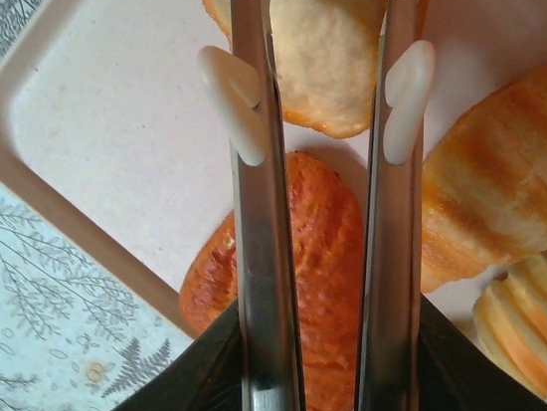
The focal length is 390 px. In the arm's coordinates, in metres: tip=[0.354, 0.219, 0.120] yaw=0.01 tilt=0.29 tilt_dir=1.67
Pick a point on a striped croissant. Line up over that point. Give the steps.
Striped croissant: pixel (509, 177)
Spot straight below the gripper: (330, 222)
Gap right in the picture ~ 0.069 m
Gap up in the picture ~ 0.022 m
Picture right, in the arm's axes = (cos(yaw), sin(yaw)) = (cos(0.01), sin(0.01)) = (1.000, 0.010)
Picture up, in the arm's axes = (-sin(yaw), cos(yaw)) = (-0.010, 1.000)
Move = gap right * picture right + gap up * picture up = 0.069 * (1.000, 0.010) + 0.022 * (-0.010, 1.000) = (0.069, 0.023) m
Goal = tip + move = (0.354, 0.219) + (0.069, 0.023) = (0.423, 0.242) m
Distance to move = sqrt(0.069**2 + 0.023**2) = 0.073 m
Lined up to begin with (within 0.02 m)? 0.073 >= 0.02, so no
